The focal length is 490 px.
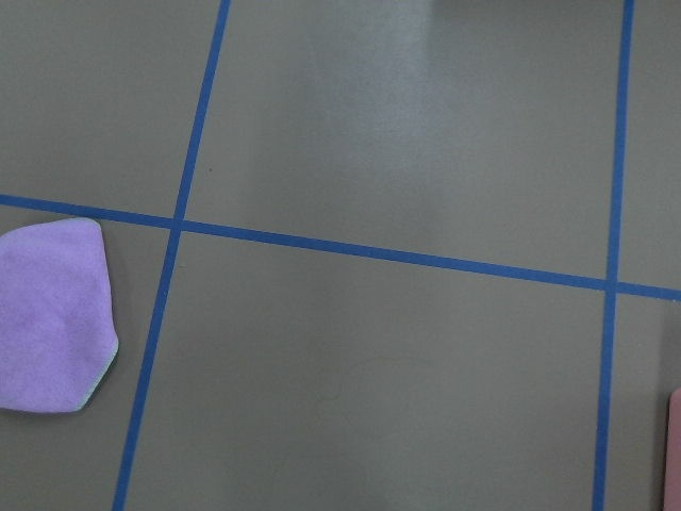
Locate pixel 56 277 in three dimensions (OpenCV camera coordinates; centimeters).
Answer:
(-24.6, 2.0, 42.5)

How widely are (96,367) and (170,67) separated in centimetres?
29.2

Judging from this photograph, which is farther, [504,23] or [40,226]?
[504,23]

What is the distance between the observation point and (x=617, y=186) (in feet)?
1.50

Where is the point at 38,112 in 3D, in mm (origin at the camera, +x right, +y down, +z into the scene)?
(-297, -139, 480)

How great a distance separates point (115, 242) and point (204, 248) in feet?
0.28

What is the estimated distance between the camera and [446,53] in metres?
0.48

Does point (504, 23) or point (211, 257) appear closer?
point (211, 257)

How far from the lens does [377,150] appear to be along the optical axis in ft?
1.53

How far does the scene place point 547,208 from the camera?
0.46m

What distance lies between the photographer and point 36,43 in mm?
492

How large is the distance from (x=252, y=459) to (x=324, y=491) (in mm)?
67

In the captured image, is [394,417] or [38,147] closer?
[394,417]

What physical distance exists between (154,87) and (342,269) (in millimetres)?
257

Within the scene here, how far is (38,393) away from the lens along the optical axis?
16.47 inches

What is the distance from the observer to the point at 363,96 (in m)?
0.48

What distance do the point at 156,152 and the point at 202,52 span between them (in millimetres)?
111

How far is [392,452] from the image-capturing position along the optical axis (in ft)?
1.39

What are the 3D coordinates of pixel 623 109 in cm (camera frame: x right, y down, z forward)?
(26.9, -13.8, 46.9)

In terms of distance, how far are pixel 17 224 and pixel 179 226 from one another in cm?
15.4

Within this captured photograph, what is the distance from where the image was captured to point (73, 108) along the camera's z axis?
0.48m
